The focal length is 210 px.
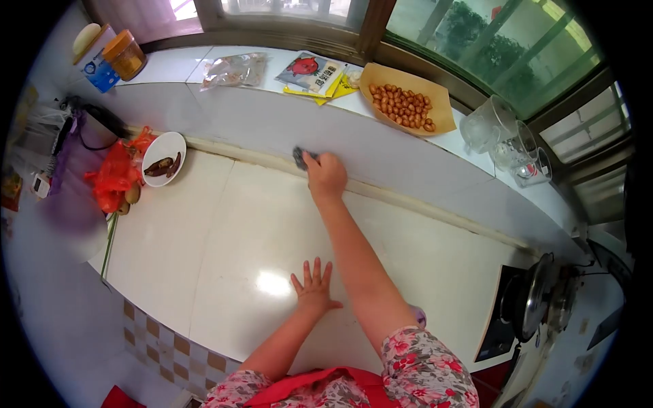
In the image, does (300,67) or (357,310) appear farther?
(357,310)

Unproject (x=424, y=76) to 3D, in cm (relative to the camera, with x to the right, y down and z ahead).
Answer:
(19.8, -24.7, 30.6)

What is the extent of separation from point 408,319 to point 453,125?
12.59 inches

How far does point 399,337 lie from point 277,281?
1.249 feet

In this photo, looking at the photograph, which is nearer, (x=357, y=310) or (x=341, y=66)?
(x=341, y=66)

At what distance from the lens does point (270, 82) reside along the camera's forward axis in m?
0.279

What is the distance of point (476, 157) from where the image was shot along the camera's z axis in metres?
0.298

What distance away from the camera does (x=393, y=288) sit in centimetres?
33.4

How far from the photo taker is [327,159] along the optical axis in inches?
16.72

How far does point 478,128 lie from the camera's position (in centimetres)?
26.3

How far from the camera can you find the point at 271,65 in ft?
0.919

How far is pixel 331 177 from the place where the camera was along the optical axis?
42.8 cm

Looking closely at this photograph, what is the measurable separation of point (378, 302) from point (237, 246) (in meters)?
0.405

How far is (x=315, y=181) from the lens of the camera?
43.8 centimetres

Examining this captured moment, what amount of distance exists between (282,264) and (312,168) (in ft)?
0.952

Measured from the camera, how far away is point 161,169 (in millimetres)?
515

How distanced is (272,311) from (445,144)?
55.1cm

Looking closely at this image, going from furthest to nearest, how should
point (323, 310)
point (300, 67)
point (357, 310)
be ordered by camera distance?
point (323, 310), point (357, 310), point (300, 67)

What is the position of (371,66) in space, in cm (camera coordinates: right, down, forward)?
(7.6, -21.1, 25.9)

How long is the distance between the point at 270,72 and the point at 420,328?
45.8 cm

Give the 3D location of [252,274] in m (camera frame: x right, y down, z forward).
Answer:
(-0.187, 0.185, 0.530)

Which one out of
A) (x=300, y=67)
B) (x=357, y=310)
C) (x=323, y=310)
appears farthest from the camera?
(x=323, y=310)

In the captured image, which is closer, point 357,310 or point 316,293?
point 357,310
